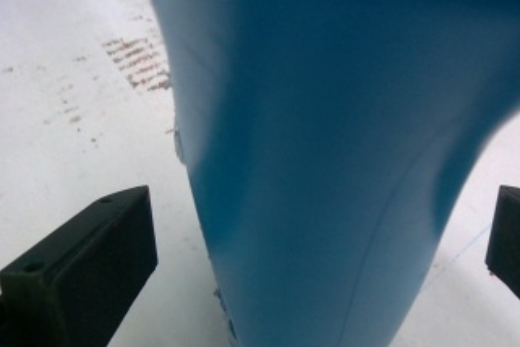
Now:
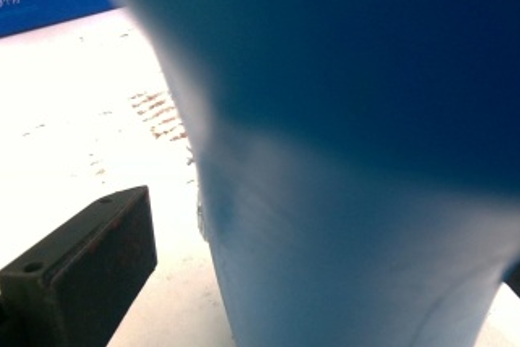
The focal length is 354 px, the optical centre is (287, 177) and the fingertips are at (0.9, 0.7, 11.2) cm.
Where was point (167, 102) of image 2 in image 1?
[145, 51]
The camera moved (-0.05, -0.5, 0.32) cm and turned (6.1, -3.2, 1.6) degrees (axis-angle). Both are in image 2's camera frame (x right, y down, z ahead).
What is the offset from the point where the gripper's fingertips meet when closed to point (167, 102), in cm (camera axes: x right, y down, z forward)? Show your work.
Match in image 1: (145, 51)
Lens distortion: small
Corrected for the turn = (145, 51) rotated by (-6.1, 3.2, -1.6) degrees = (169, 98)
Shift in y = 98 - 102 = -4 px, too small to triangulate
Depth by eye ≈ 26.4 cm
Right of the camera = (x - centre x) · depth / focal length = (167 - 287) · 26.4 / 354 = -8.9 cm
Down from the camera = (y - centre y) · depth / focal length = (102 - 177) · 26.4 / 354 = -5.6 cm
Offset = (right, down, depth) - fingertips = (-8.9, -5.6, 26.4) - (0.9, 0.7, 11.2) = (-9.8, -6.3, 15.2) cm
Between the fingers? no
